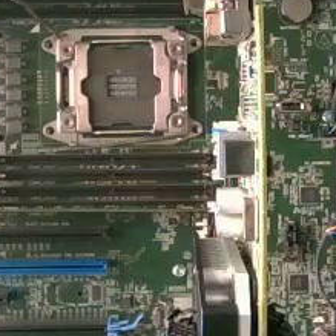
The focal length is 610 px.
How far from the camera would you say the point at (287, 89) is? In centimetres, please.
39.3 centimetres

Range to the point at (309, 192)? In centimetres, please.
39.3 centimetres

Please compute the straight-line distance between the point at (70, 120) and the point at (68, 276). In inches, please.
4.0 inches

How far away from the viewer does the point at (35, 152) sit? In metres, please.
0.398 metres

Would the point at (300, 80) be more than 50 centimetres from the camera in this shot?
no

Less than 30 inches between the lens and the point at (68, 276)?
yes

